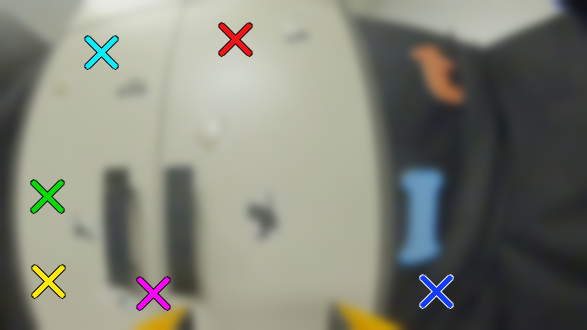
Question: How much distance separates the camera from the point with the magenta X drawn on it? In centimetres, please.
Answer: 23.2

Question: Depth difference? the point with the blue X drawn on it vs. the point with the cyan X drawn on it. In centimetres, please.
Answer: 38.1

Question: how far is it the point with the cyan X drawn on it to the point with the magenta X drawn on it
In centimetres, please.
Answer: 40.3

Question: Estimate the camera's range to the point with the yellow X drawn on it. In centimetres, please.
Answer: 20.0

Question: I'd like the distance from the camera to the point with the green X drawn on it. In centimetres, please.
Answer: 22.8

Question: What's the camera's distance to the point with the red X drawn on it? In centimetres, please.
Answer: 31.3

